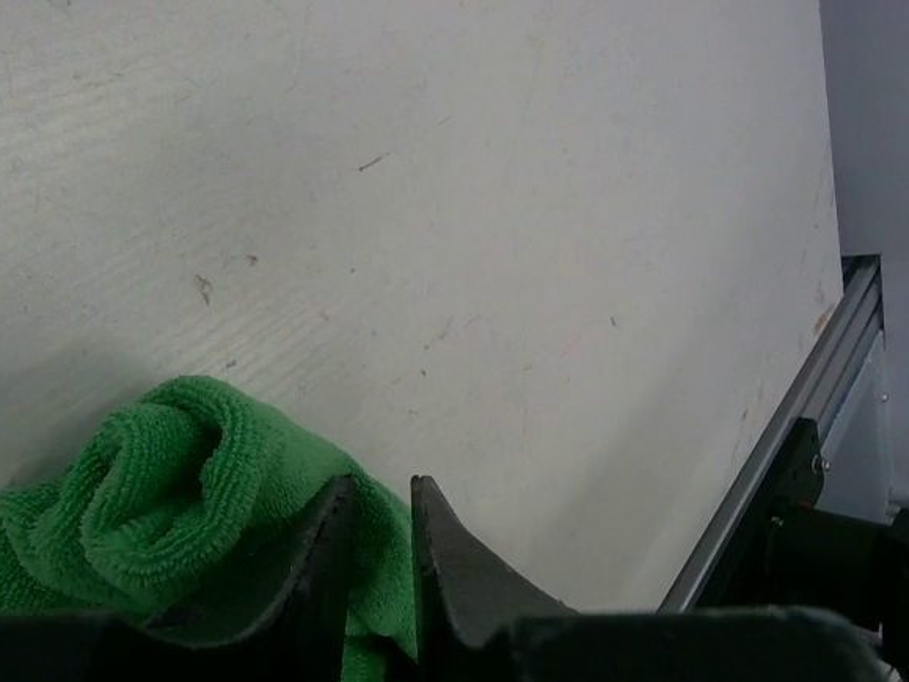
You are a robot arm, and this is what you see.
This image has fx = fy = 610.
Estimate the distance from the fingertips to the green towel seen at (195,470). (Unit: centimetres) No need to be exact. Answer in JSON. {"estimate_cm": 4}
